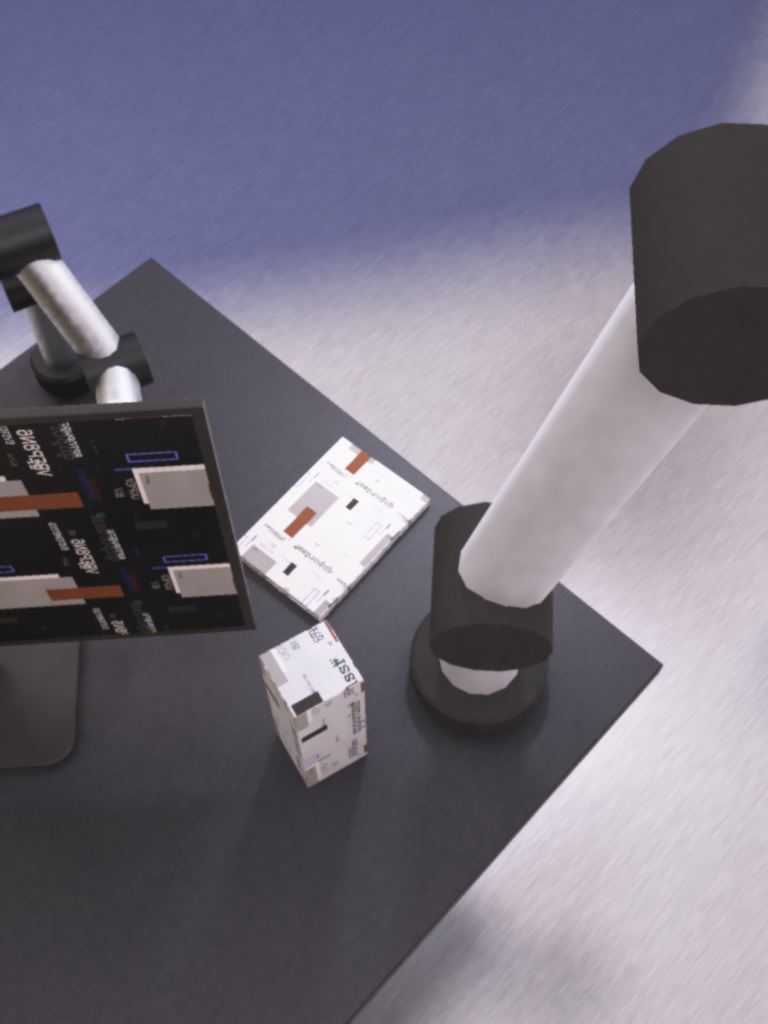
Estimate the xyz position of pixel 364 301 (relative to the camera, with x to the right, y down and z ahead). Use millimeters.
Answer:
(-42, -456, 2565)

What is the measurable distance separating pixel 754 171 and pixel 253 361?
872 mm

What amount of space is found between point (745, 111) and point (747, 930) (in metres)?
1.903

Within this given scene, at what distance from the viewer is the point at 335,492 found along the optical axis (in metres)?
1.335

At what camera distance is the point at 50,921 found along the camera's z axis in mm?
1123

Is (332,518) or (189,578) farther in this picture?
(332,518)

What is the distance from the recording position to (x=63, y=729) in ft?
3.952

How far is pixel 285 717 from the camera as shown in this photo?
1067 mm

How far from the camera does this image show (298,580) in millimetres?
1282

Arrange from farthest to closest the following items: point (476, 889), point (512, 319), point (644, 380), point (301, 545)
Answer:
point (512, 319) > point (476, 889) > point (301, 545) > point (644, 380)

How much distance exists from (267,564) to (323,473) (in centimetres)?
12.9

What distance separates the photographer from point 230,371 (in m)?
1.433

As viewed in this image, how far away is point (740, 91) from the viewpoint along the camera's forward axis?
9.446ft

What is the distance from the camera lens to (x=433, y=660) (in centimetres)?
121.4

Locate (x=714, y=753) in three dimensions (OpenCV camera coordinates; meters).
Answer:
(0.579, 0.423, 2.076)

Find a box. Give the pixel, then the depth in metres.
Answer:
(316, 702), 1.010 metres

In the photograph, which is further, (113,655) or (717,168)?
(113,655)

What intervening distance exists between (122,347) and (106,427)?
0.484m
